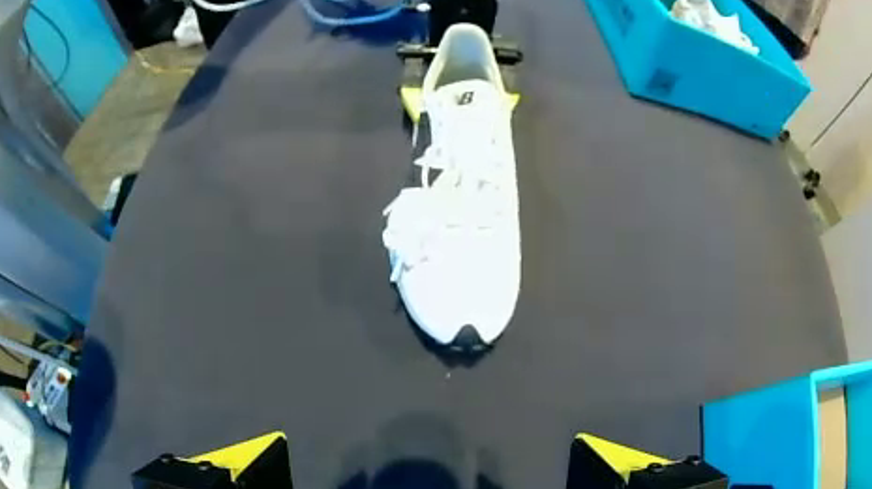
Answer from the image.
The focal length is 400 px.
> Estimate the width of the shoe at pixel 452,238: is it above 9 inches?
no
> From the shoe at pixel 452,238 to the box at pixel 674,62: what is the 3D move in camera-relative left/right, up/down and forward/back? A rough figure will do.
right: 12 inches, up: 10 inches and forward: 3 inches
